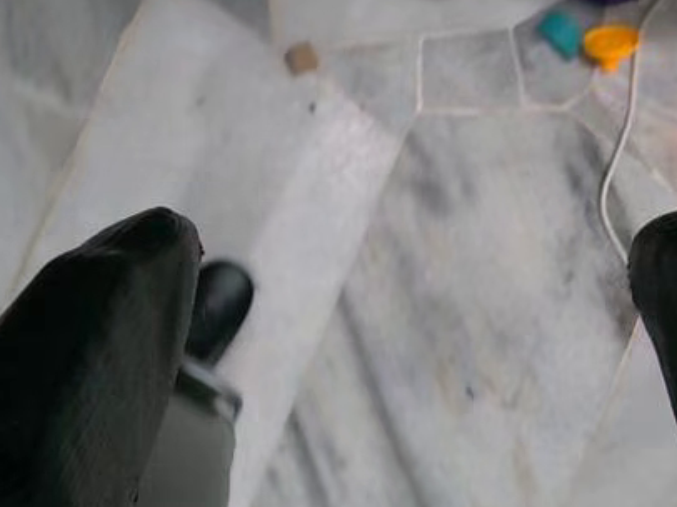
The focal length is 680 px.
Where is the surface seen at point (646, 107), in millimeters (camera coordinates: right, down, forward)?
(345, -163, 729)

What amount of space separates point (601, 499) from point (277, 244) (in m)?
0.462

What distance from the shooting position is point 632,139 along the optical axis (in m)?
0.731

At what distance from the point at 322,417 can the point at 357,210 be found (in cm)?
21.5

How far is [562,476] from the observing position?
2.469 ft

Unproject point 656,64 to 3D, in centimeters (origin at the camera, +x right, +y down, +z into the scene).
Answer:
(35.7, -21.2, 72.6)

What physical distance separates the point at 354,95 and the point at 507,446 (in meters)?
0.410

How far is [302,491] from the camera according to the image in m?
0.710

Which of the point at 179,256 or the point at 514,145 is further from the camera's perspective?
the point at 514,145

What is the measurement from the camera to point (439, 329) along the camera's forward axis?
2.350 feet

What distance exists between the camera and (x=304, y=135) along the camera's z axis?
0.679 meters

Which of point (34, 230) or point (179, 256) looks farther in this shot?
point (34, 230)

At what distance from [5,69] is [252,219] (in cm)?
27.2

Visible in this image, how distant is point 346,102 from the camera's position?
2.238 ft

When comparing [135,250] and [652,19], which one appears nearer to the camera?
[135,250]

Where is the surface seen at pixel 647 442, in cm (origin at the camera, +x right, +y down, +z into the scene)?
(35.1, 21.4, 76.4)

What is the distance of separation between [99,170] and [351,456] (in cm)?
38.3

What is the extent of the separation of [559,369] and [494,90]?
31.2cm

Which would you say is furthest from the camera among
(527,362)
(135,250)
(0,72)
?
(527,362)

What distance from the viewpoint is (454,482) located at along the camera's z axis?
733 millimetres

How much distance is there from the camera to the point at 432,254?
2.325ft

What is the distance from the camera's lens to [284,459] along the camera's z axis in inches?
27.72

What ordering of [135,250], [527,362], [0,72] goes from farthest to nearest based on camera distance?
[527,362] → [0,72] → [135,250]
